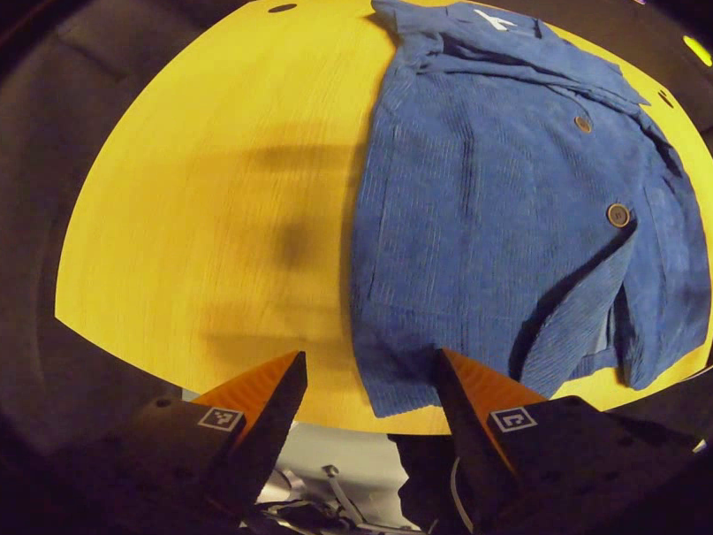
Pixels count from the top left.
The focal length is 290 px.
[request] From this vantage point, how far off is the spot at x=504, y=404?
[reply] 0.081 meters
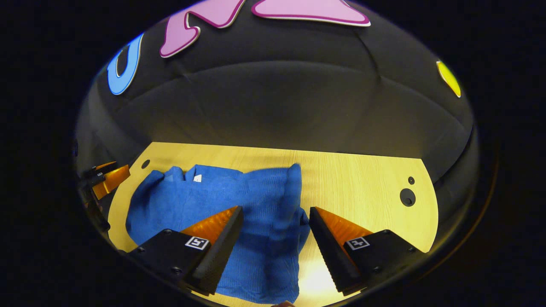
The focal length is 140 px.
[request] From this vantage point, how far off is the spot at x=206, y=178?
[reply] 0.298 meters
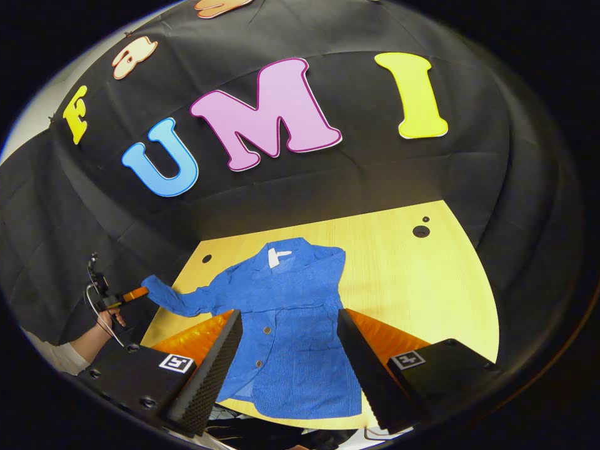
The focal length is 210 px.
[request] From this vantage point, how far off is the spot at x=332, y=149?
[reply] 0.519 meters
